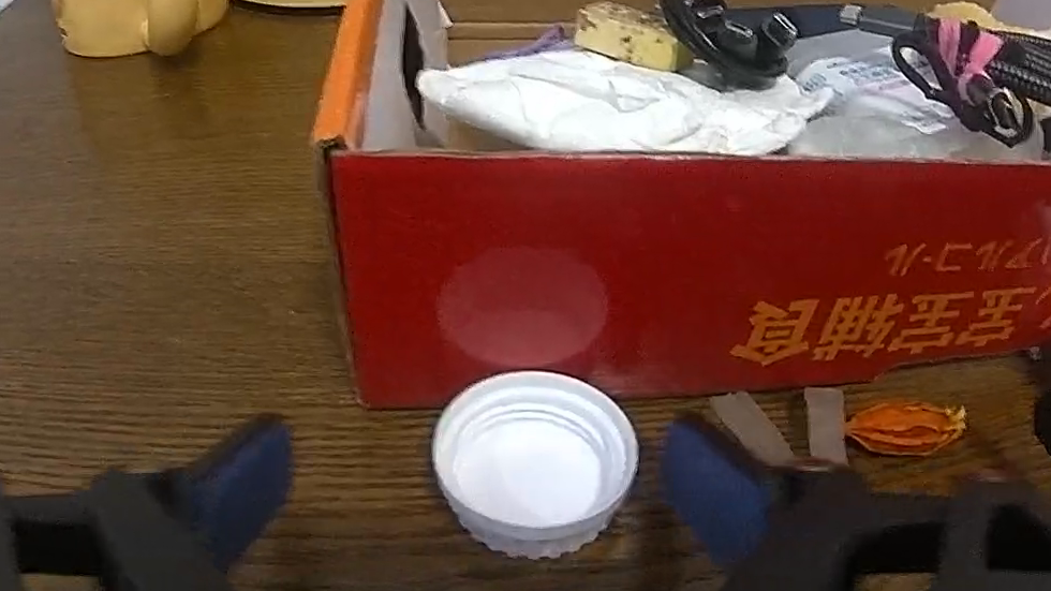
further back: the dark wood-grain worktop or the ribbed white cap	dark wood-grain worktop
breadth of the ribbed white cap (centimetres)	4.1
